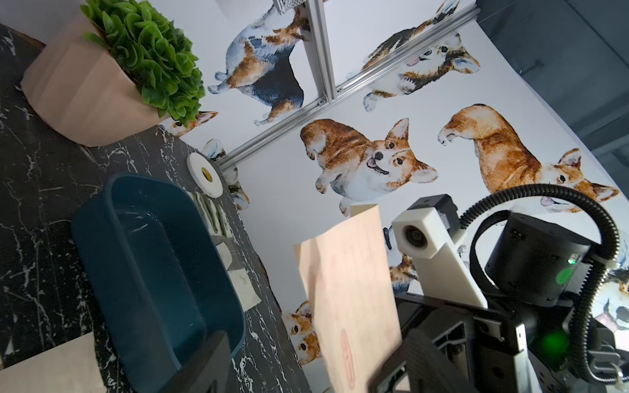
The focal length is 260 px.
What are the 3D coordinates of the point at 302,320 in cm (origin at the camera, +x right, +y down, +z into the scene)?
(-3.3, 33.2, 72.6)

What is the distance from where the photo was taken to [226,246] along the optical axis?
1.868ft

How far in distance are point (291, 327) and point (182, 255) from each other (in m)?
0.446

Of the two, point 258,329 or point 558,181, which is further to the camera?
point 558,181

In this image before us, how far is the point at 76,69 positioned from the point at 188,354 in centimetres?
34.1

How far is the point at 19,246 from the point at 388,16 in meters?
0.805

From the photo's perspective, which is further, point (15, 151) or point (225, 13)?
point (225, 13)

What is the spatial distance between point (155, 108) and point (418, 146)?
2.237ft

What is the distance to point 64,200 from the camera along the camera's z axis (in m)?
0.288

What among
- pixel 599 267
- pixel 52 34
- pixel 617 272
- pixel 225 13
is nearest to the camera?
pixel 599 267

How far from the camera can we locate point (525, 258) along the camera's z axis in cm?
21.1

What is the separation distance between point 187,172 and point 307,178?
346 mm

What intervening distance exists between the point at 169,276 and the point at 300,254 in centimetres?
31.8

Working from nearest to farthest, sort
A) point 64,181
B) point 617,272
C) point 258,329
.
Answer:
point 64,181 < point 258,329 < point 617,272

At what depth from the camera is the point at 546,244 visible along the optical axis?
20.2cm

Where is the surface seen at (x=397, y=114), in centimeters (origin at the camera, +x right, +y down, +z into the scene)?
(26.1, -24.1, 80.6)

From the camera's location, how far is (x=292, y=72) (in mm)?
685

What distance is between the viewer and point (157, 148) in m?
0.525

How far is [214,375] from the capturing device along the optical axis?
0.264 feet

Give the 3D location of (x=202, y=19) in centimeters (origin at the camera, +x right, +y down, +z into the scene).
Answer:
(-20.1, -29.8, 46.7)

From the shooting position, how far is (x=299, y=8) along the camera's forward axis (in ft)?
1.778

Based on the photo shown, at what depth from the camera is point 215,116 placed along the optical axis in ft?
2.247
